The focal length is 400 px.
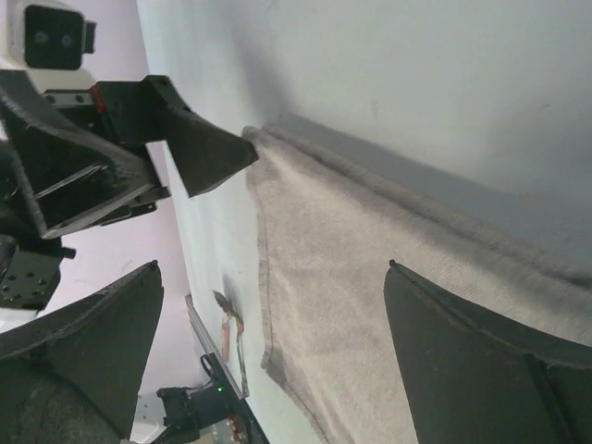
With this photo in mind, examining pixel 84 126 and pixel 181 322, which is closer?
pixel 84 126

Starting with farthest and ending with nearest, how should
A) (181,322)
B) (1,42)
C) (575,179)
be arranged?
(181,322) > (1,42) > (575,179)

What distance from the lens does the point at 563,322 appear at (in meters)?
0.134

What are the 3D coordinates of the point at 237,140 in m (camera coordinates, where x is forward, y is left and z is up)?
(0.274, 0.041, 0.056)

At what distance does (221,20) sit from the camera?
0.339 m

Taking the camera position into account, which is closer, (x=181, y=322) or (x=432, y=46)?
(x=432, y=46)

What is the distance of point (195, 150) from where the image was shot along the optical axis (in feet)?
0.972

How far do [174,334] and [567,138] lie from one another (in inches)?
39.21

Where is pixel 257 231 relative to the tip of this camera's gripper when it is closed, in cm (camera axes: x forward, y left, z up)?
(21.9, 2.7, 0.8)

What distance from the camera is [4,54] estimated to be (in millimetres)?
260

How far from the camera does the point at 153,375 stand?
993mm

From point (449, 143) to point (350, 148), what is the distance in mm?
67

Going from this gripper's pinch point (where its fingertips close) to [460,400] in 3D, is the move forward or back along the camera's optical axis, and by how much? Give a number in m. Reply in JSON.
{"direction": "back", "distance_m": 0.060}

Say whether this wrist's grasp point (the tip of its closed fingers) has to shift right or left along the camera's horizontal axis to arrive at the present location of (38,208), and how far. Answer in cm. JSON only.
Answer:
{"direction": "left", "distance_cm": 13.8}

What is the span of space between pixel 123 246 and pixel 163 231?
8.9 cm

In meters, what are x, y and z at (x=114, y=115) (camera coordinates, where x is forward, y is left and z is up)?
(0.284, 0.133, 0.078)

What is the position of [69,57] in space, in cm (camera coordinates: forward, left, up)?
(28.1, 16.5, 12.0)

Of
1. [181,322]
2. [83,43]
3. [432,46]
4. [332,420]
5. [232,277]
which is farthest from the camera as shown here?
[181,322]

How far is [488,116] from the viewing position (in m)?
0.143

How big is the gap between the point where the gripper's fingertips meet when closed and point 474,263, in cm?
8.0

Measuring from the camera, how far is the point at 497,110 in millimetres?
139

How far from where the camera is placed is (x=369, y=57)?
0.189 meters

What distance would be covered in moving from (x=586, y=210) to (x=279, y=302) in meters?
0.285

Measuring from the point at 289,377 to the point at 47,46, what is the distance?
0.352 m

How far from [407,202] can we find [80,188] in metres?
0.178

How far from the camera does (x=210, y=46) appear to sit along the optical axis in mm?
382

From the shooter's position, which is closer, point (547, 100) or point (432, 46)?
point (547, 100)
